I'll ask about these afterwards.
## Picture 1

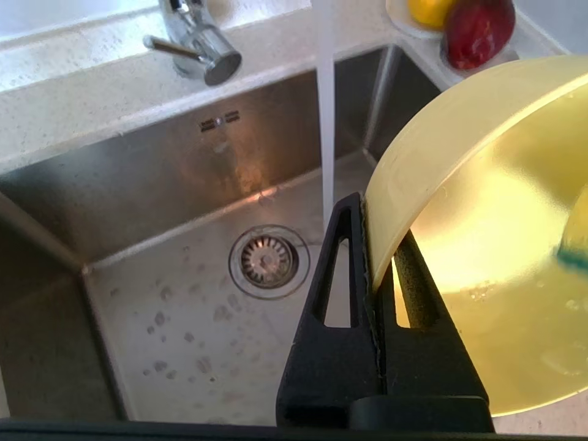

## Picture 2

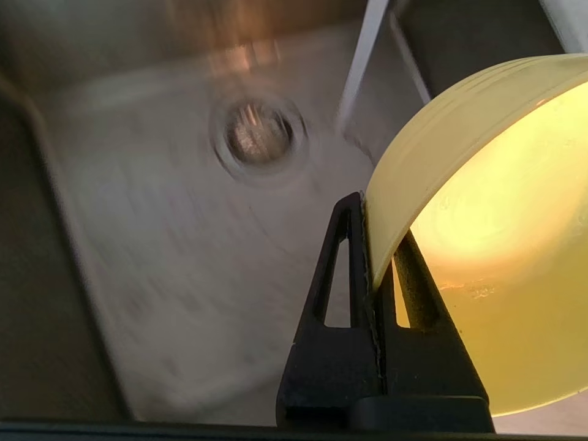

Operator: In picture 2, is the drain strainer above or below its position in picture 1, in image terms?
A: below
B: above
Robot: B
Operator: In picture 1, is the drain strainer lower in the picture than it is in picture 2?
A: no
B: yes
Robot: B
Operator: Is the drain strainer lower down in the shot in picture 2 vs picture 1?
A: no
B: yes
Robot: A
